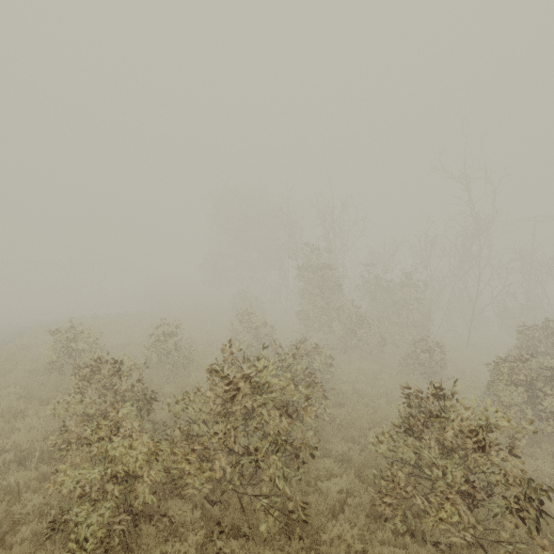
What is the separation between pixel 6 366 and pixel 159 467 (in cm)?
964

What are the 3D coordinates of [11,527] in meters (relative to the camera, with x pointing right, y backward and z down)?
(-4.52, -4.99, 4.27)

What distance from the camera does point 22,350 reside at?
11.9 m

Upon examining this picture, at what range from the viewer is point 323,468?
6.98 meters

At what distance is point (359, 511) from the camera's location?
6103 mm

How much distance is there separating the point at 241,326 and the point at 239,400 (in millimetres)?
10190

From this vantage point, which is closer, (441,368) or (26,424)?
(26,424)

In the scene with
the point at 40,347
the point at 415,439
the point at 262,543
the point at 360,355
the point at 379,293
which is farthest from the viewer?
the point at 379,293

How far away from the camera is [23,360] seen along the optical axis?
37.7 ft

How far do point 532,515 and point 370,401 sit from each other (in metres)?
6.52

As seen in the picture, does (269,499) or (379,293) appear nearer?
(269,499)

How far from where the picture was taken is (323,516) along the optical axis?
549 cm

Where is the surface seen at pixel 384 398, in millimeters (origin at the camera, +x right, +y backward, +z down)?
(3954, -11150, 4501)

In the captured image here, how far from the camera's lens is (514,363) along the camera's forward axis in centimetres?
936

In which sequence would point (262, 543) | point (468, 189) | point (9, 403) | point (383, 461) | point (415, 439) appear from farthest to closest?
point (468, 189) > point (9, 403) > point (383, 461) > point (415, 439) > point (262, 543)

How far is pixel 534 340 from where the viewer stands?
490 inches

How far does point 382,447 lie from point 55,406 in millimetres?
6729

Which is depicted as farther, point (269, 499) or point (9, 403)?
point (9, 403)
